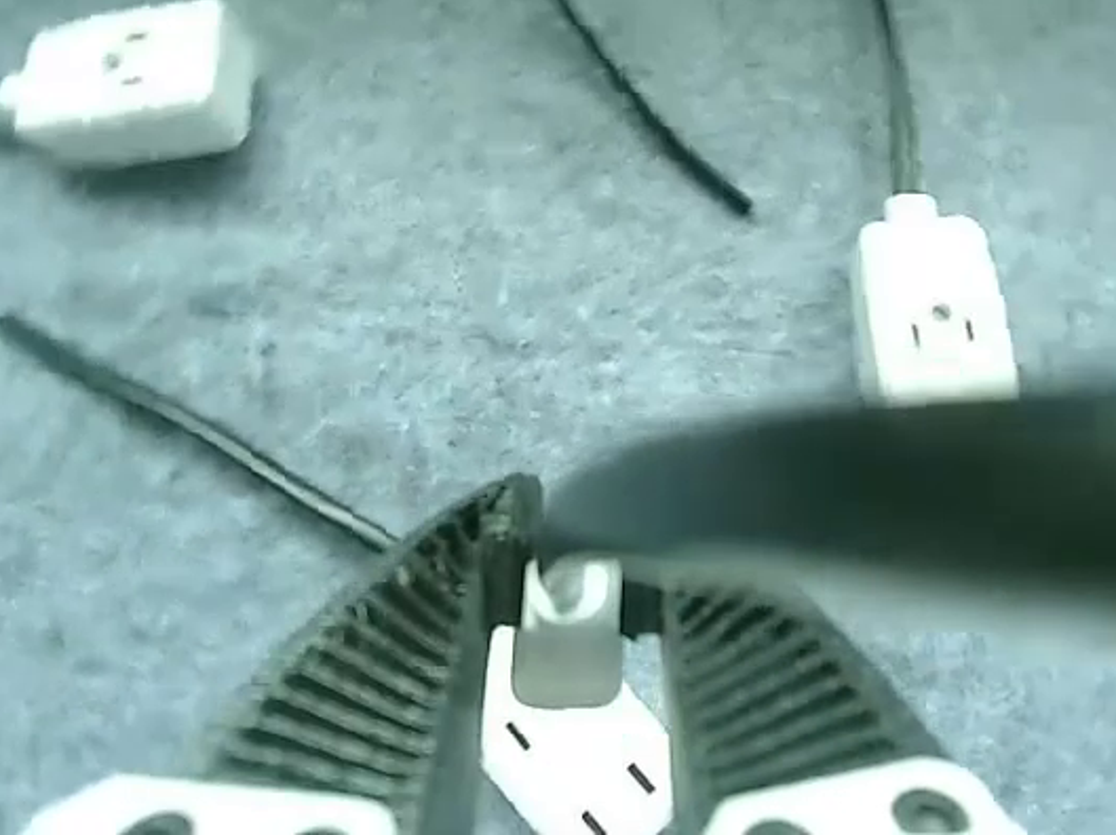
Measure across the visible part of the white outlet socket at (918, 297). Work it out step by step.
Physical size ≈ 3.2 cm
Edges: (854, 303), (999, 290)
Apparent size = √((999 − 854)² + (303 − 290)²) = 146 px
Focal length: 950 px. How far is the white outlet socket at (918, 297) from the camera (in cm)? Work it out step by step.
Depth = focal length × physical size / apparent size = 950 × 3.2 / 146 = 20.8 cm
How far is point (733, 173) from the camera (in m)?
0.241
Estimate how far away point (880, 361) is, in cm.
20.7
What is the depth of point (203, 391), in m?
0.218
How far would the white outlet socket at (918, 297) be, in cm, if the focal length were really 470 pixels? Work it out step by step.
Depth = focal length × physical size / apparent size = 470 × 3.2 / 146 = 10.3 cm
